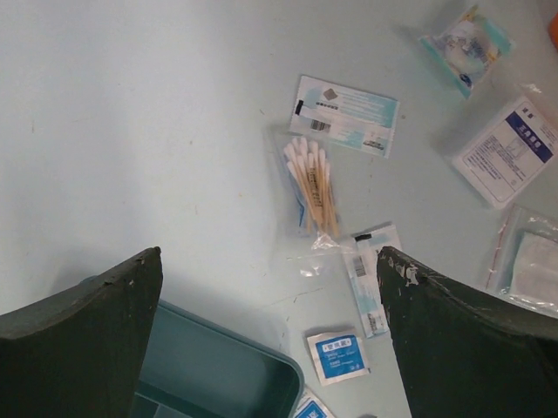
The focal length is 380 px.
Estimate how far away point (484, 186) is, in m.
0.363
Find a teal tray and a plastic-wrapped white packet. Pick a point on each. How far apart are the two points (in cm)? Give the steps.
Teal tray: pixel (214, 376), depth: about 34.3 cm
Plastic-wrapped white packet: pixel (337, 348), depth: about 35.1 cm
Difference across the image: about 11.7 cm
Depth difference = 35.1 - 34.3 = 0.8 cm
Straight-line distance = sqrt(difference across the image^2 + depth difference^2) = sqrt(11.7^2 + 0.8^2) = 11.7 cm
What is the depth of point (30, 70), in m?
0.364
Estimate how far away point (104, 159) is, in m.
0.360
